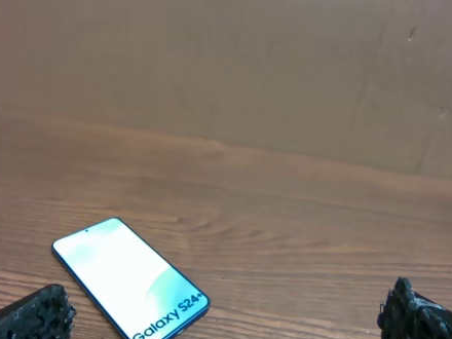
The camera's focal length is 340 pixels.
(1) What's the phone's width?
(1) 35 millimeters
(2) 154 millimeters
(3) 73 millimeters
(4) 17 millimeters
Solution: 3
